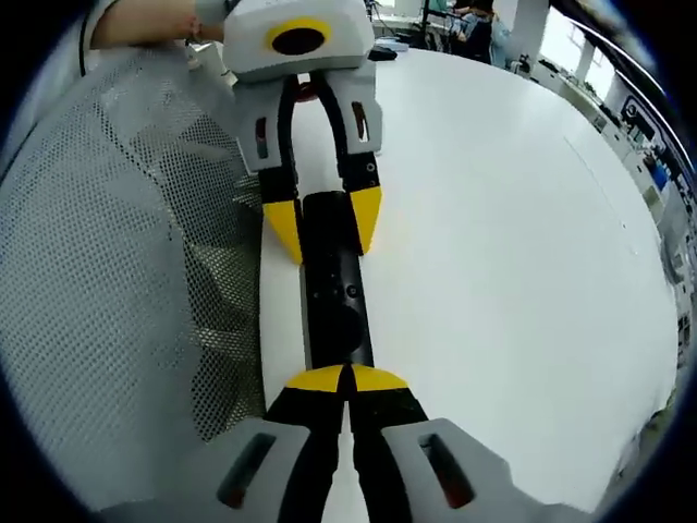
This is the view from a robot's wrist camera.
Tell me how far into the scene point (353, 288) sits, measured from the camera.
1) 7.7 cm
2) 15.8 cm
2
Between point (402, 314) and point (406, 95), which is at greater depth?
1) point (406, 95)
2) point (402, 314)
1
Point (303, 357) is less than 30 cm from camera, true?
1) No
2) Yes
2
Tell which is farther away: point (453, 217) or point (408, 108).
1) point (408, 108)
2) point (453, 217)
1
Is the camera more than 10 cm away from point (493, 105)?
1) Yes
2) No
1
I want to know how far point (303, 357) is from point (493, 105).
1) 51.7 cm
2) 113.4 cm
1
